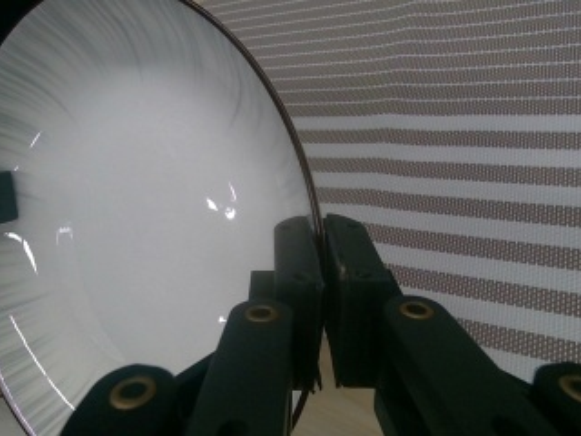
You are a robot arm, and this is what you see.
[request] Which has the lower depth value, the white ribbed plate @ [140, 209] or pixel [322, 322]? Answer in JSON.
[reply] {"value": "pixel [322, 322]"}
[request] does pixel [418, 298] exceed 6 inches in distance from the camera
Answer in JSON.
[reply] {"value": false}
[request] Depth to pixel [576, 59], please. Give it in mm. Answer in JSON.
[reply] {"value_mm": 242}
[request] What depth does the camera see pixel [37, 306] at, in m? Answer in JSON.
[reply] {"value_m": 0.180}
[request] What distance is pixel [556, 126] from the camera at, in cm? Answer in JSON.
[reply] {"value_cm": 23.0}
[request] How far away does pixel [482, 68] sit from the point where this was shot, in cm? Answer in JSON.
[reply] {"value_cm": 26.3}
